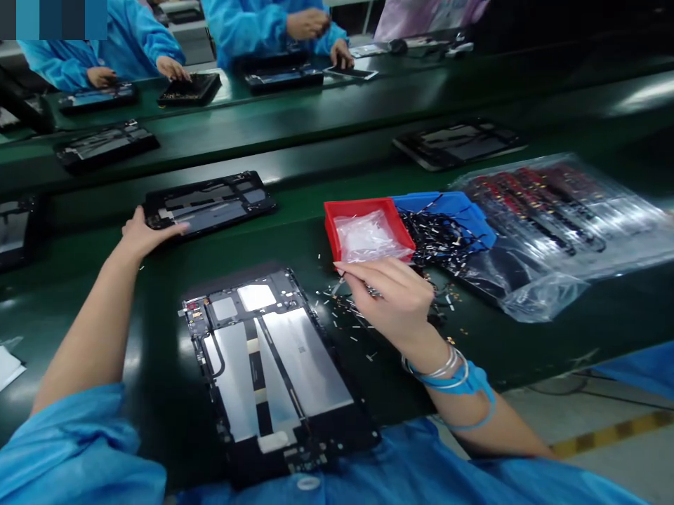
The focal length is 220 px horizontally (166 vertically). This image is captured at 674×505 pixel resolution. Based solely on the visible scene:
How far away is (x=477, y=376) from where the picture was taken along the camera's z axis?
0.250 meters

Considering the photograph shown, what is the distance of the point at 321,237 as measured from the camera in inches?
15.61

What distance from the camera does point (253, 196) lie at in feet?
1.333

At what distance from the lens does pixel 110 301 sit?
0.198 meters

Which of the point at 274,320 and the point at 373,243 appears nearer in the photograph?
the point at 274,320

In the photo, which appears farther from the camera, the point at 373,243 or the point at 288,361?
the point at 373,243

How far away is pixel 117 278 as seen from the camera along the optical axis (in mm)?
211

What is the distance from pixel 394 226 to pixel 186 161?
0.539 meters

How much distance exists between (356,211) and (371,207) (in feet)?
0.087

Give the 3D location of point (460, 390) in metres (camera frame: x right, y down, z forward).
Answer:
(0.112, 0.174, 0.247)

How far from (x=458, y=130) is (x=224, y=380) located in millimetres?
777

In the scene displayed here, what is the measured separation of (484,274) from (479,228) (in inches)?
3.46

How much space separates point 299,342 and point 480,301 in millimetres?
285

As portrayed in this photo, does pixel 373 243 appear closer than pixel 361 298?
No

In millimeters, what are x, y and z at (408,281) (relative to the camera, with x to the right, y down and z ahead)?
(61, 34, 218)

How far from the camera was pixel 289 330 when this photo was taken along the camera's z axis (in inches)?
10.08

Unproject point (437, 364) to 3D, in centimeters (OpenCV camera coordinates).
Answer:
(9.4, 14.6, 24.9)

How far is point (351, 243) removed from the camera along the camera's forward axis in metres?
0.340

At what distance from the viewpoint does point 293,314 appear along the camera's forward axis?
263 mm

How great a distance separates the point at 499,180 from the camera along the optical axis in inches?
18.52

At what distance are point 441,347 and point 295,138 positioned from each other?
2.106ft
